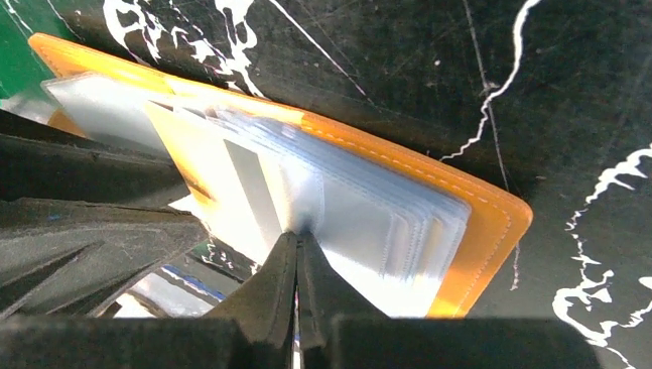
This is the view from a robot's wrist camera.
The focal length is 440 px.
Going straight from the surface at (401, 279) to the surface at (263, 93) covers 69 millimeters.
The surface at (81, 63) and the surface at (208, 127) are 52 millimeters apart.
The actual distance between the surface at (264, 143) and the surface at (358, 166) is close to 25 millimeters.
The camera is separated from the surface at (208, 127) by 121 millimeters.
The camera is separated from the surface at (20, 269) by 129 millimeters.
The surface at (81, 63) lies at roughly 134 millimeters from the camera.
From the lens, the surface at (358, 166) is about 108 millimeters away.
Seen from the camera, the surface at (264, 143) lies at a depth of 114 millimeters.
